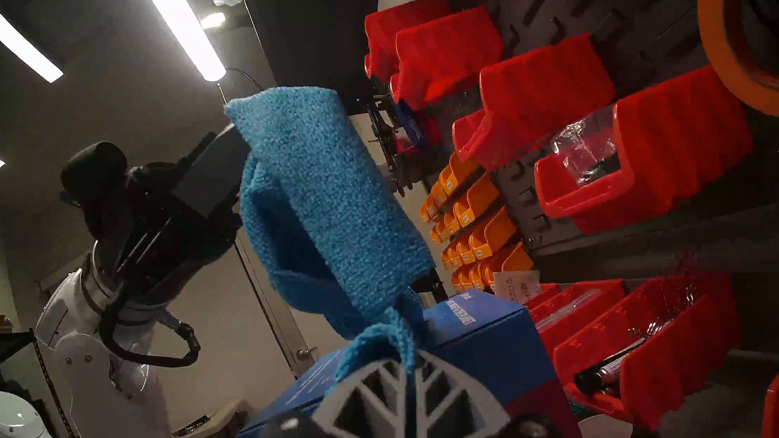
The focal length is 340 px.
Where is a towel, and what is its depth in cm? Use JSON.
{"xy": [339, 248], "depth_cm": 14.6}
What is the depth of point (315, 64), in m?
0.876
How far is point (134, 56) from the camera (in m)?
1.672
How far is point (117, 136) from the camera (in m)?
2.186
